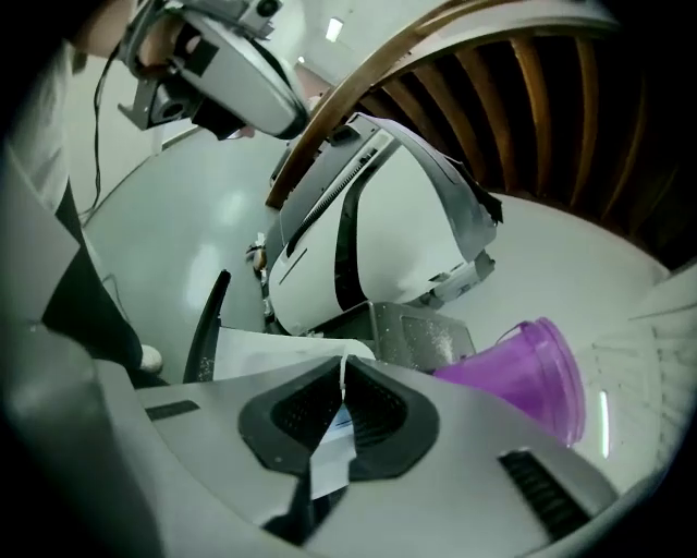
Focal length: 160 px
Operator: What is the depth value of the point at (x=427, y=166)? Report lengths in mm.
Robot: about 312 mm
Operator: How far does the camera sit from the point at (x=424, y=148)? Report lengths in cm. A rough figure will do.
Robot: about 33 cm
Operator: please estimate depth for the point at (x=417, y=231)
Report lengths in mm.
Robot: about 358 mm
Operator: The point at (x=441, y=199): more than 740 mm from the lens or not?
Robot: no
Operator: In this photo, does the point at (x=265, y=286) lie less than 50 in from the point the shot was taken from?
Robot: yes
